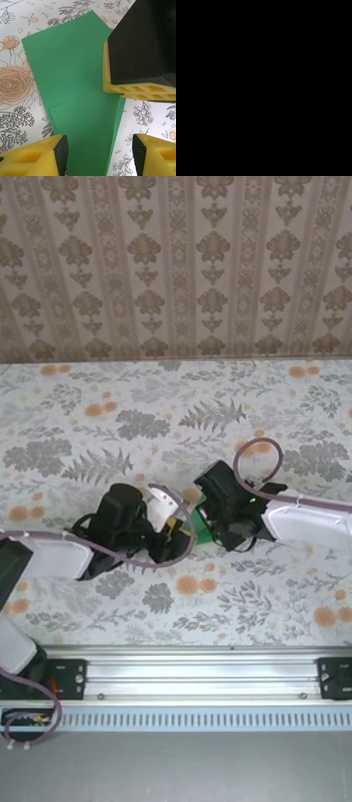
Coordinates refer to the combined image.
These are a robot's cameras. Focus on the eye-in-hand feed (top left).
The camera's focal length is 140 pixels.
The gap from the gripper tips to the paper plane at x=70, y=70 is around 87mm.
